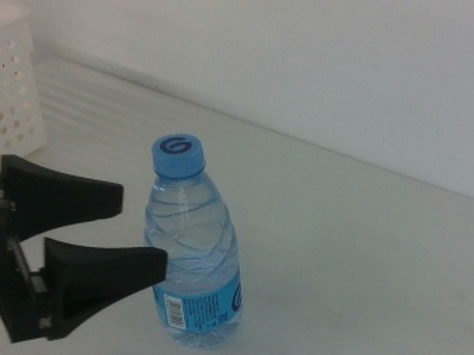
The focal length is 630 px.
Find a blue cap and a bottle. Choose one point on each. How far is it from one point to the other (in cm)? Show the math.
Blue cap: pixel (177, 152), depth ≈ 39.2 cm
Bottle: pixel (190, 230), depth ≈ 41.5 cm
Offset in the image plane ≈ 4.8 cm
Depth offset = 41.5 − 39.2 = 2.3 cm
Total distance = √(offset in the image plane² + depth offset²) = √(4.8² + 2.3²) = 5.3 cm
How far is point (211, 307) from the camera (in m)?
0.455
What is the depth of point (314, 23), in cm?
61.9
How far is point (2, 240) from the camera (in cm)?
32.5
